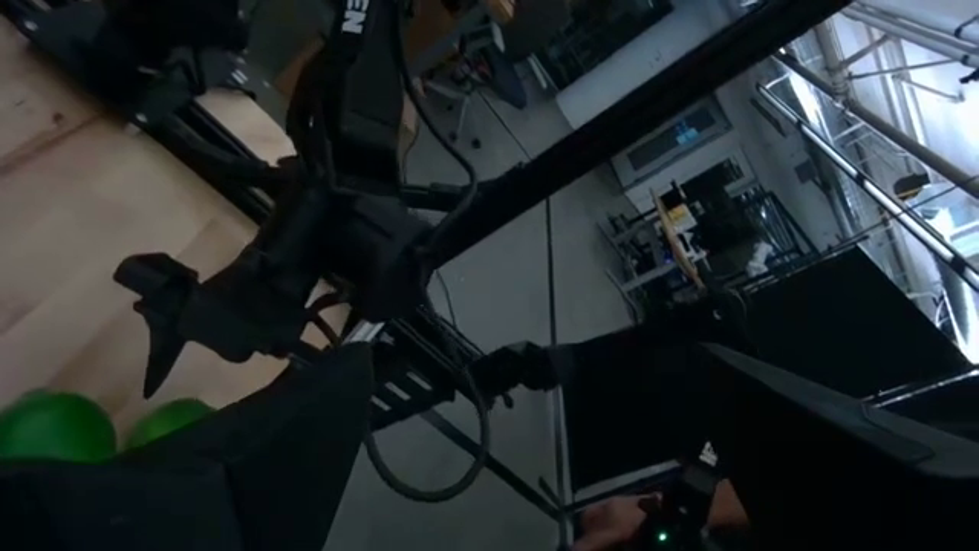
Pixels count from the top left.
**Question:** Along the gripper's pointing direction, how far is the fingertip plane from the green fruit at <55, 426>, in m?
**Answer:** about 0.162 m

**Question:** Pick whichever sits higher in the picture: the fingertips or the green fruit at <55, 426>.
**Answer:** the fingertips

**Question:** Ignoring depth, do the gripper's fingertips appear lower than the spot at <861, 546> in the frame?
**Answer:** no

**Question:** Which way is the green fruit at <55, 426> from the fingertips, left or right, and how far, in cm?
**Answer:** 28.6 cm to the left

